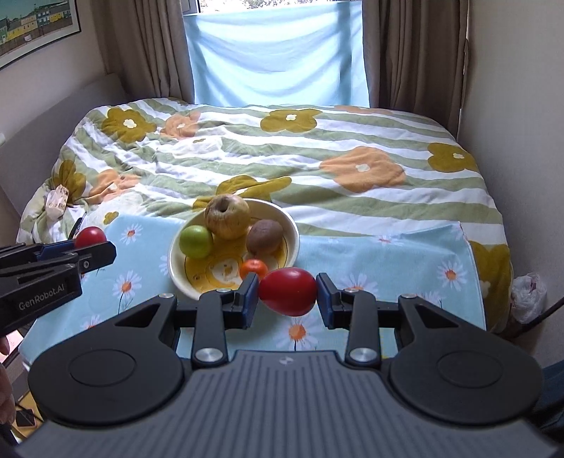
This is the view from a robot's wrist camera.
### From the camera, how far is the cream bowl seen at (x=293, y=226) (millimeters)?
Around 390 millimetres.

### What's the range from the camera to the wrinkled yellow apple seen at (x=227, y=217) (millimeters)?
The camera is 379 millimetres from the wrinkled yellow apple seen at (x=227, y=217).

### how far the cream bowl seen at (x=293, y=226) from the brown kiwi seen at (x=264, y=237)
Measure in millimeters.
46 millimetres or so.

### What depth would a depth sensor at the camera report for the point at (x=376, y=113) (millimeters)?
That's 1157 millimetres.

### What distance is the brown kiwi seen at (x=264, y=237) from the camera at (millimeters)?
Somewhere near 374 millimetres.

### What's nearer the camera in this picture, the blue daisy cloth seen at (x=388, y=268) or the red pear-shaped fruit seen at (x=288, y=291)?
The red pear-shaped fruit is nearer.

### what depth is the point at (x=257, y=373) at
Measure in millimeters.
51 millimetres.

### Ranking the green fruit seen at (x=196, y=241) and the point at (x=237, y=296) by distance from the camera, which comes out farther?
The green fruit seen at (x=196, y=241) is farther.

